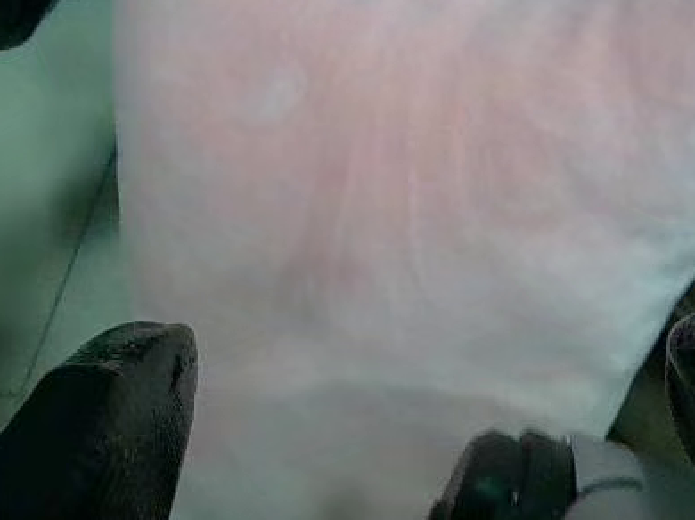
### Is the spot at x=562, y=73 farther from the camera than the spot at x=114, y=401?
yes

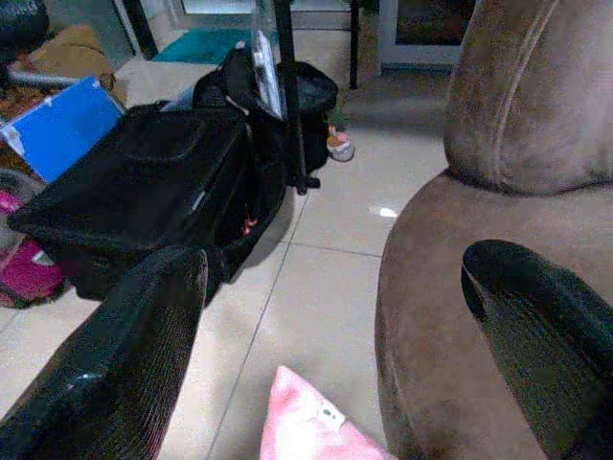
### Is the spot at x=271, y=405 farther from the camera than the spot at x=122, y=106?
no

